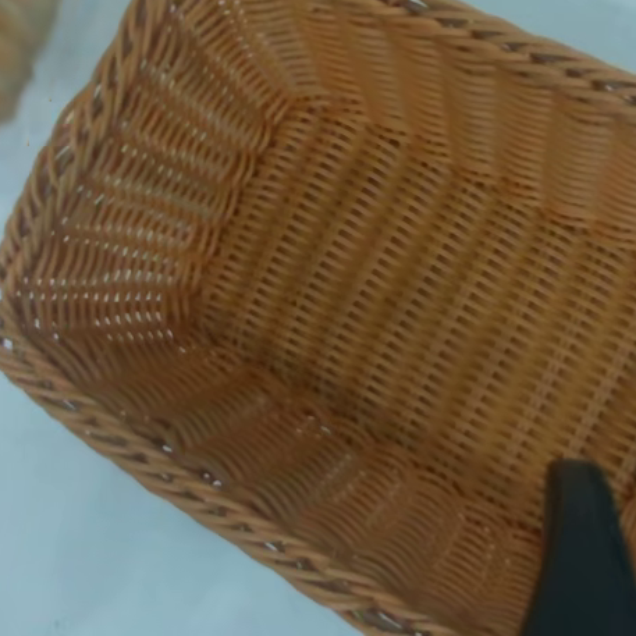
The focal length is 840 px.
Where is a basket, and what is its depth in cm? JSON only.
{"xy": [356, 253], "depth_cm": 38.0}
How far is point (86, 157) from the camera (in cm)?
33.0
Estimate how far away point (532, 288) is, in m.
0.359
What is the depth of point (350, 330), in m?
0.377
